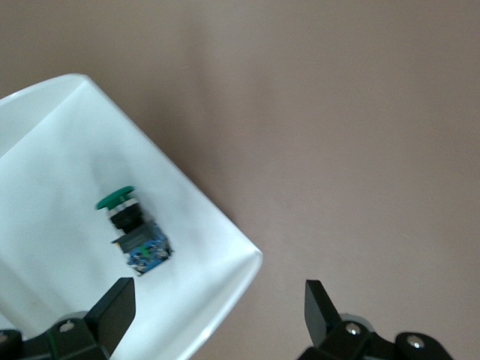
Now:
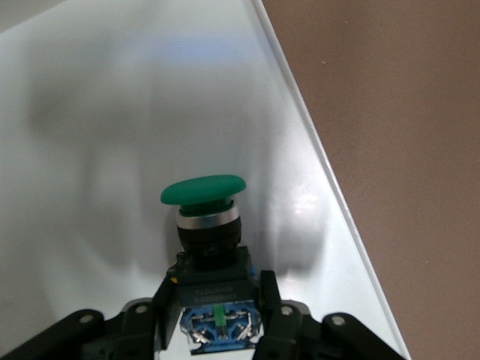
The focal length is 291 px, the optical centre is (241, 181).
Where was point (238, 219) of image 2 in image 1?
[137, 203]
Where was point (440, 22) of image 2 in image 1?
[227, 74]
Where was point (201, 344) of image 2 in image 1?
[141, 270]
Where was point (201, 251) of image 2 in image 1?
[124, 224]
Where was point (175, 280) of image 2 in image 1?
[116, 243]
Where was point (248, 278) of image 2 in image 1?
[150, 227]
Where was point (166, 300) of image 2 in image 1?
on the gripper
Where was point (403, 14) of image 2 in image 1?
[207, 76]
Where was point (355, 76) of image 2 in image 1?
[195, 115]
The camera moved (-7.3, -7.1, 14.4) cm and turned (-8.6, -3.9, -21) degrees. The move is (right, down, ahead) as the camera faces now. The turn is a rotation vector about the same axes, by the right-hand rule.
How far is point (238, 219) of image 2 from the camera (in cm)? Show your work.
In image 1: (137, 203)
Lens distortion: small
Without the rotation = (137, 203) rotated by (8.6, 3.9, 21) degrees = (165, 125)
Parallax in y = 125 - 219 = -94 px
Pixels from centre = 125 - 181 = -56 px
Depth = (focal length × move down - pixels from centre × move ahead) / parallax = (291 × (-7.1) - (-56) × 14.4) / (-94) = (-2066.1 - (-806.4)) / (-94) = -1259.7 / (-94) = 13.4 cm
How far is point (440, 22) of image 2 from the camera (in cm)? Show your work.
In image 1: (227, 74)
Lens distortion: small
Without the rotation = (227, 74) rotated by (8.6, 3.9, 21) degrees = (297, 28)
Parallax in x = 297 - 440 = -143 px
Pixels from centre = 297 - 241 = 56 px
Depth = (focal length × move right - pixels from centre × move ahead) / parallax = (291 × (-7.3) - 56 × 14.4) / (-143) = (-2124.3 - 806.4) / (-143) = -2930.7 / (-143) = 20.5 cm
